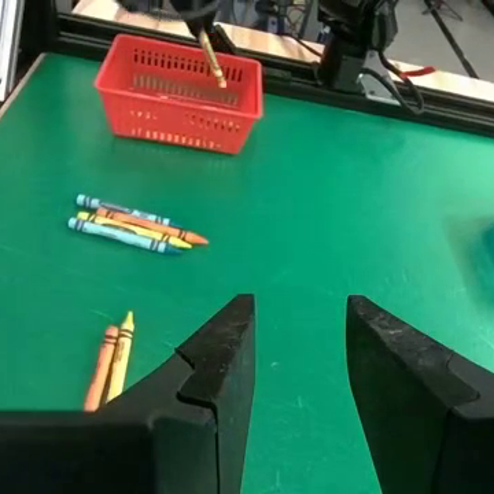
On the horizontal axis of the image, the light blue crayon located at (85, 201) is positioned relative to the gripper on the left.
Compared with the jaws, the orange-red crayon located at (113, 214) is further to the left in the image.
